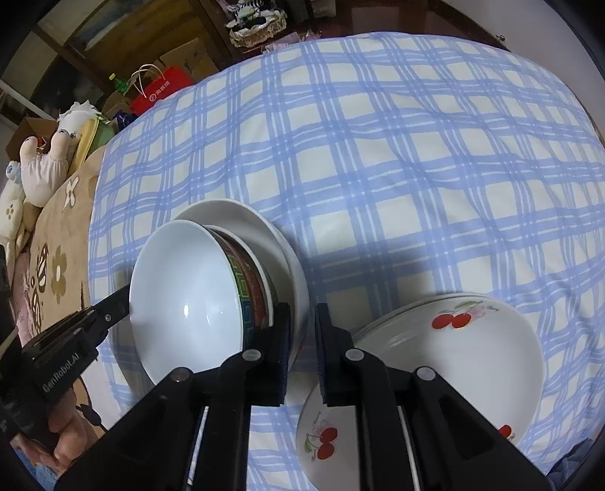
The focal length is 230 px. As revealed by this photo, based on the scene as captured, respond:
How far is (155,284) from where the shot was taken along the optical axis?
0.147 metres

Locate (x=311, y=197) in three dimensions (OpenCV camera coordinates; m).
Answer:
(0.008, -0.041, 0.176)

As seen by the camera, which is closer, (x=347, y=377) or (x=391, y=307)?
(x=347, y=377)

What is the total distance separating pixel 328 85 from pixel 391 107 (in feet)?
0.223

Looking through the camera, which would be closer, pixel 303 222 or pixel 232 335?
pixel 232 335

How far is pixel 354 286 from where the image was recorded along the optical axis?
6.28 inches

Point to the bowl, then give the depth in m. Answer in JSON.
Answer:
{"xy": [189, 298], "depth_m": 0.158}

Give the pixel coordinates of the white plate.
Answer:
[291, 264]

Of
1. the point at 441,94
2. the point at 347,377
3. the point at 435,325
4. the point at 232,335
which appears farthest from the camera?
the point at 441,94

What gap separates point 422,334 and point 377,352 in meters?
0.033

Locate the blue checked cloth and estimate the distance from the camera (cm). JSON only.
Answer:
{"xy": [378, 151], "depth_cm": 16.8}

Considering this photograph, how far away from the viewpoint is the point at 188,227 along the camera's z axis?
0.418 ft

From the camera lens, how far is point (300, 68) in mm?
197

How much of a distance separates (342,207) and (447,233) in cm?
8.2

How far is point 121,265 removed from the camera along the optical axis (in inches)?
8.26

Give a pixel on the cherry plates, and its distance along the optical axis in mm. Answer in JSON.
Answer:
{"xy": [454, 359], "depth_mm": 128}

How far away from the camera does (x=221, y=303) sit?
151mm

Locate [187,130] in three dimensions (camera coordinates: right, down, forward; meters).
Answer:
(-0.139, -0.147, 0.232)

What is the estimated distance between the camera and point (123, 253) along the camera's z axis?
212mm

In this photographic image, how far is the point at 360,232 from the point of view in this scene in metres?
0.164

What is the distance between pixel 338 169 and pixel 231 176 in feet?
0.315
